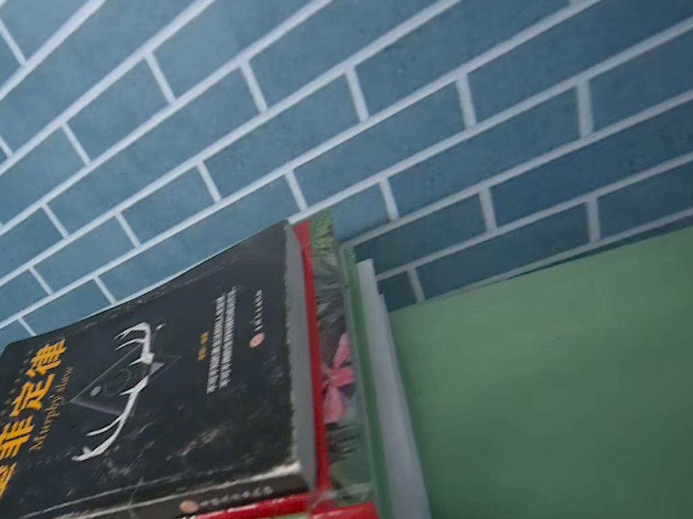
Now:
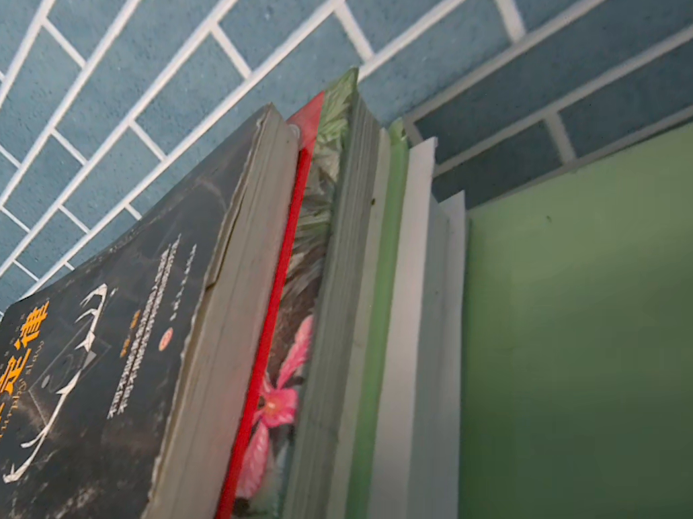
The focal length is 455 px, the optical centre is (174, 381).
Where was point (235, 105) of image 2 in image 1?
[204, 219]
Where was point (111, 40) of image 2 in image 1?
[117, 151]
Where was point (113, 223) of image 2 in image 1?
[79, 290]
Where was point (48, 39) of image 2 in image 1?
[61, 138]
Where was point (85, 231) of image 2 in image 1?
[48, 293]
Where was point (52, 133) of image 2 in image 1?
[43, 207]
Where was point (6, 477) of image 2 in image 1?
[79, 457]
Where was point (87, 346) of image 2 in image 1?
[146, 361]
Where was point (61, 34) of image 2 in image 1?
[75, 137]
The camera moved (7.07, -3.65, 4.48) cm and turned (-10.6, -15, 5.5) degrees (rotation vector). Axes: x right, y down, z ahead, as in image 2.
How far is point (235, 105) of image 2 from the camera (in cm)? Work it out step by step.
In image 1: (204, 219)
Lens distortion: small, but non-square pixels can throw off triangulation
Depth by eye ≈ 32.1 cm
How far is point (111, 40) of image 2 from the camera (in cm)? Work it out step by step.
In image 1: (117, 151)
Lens distortion: small, but non-square pixels can throw off triangulation
Depth by eye ≈ 31.2 cm
